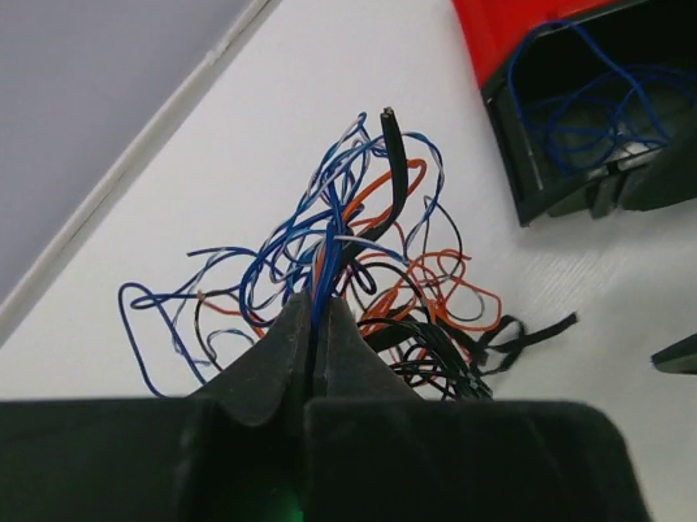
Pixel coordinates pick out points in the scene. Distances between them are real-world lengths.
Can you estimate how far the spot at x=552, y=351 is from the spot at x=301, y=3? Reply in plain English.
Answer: Measured in 3D, the distance from the spot at x=301, y=3 to the spot at x=552, y=351 is 422 millimeters.
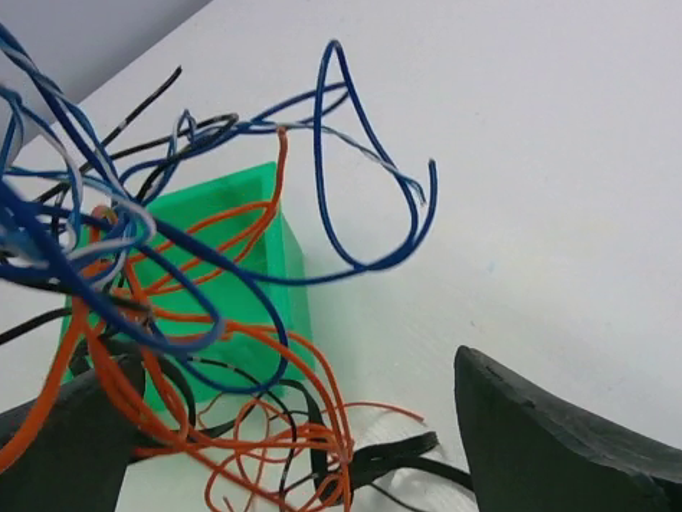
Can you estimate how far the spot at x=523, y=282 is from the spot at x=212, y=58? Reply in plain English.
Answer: Measured in 3D, the distance from the spot at x=212, y=58 to the spot at x=523, y=282 is 403 millimeters.
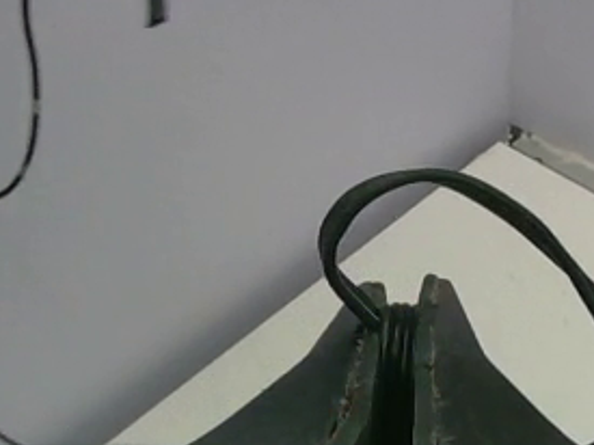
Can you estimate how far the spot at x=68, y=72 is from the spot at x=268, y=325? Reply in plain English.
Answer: Measured in 3D, the distance from the spot at x=268, y=325 to the spot at x=68, y=72 is 289 millimeters.
